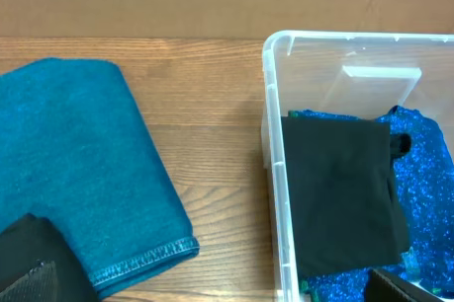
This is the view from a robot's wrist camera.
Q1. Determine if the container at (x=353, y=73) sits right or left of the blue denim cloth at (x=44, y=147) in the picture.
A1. right

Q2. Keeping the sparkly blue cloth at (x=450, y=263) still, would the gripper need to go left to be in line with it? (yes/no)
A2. no

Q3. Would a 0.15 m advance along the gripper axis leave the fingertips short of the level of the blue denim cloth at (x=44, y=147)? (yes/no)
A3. yes

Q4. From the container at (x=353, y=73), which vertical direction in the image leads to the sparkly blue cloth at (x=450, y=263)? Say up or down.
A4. down

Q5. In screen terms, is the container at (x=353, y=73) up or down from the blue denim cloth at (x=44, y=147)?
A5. up

